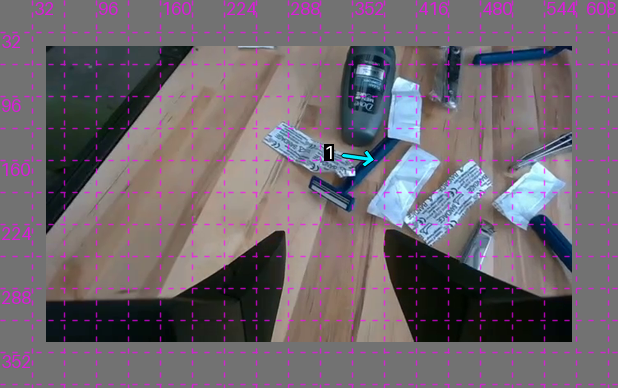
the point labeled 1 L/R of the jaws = right
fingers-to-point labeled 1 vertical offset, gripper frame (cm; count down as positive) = -0.5
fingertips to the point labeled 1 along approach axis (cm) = 12.0
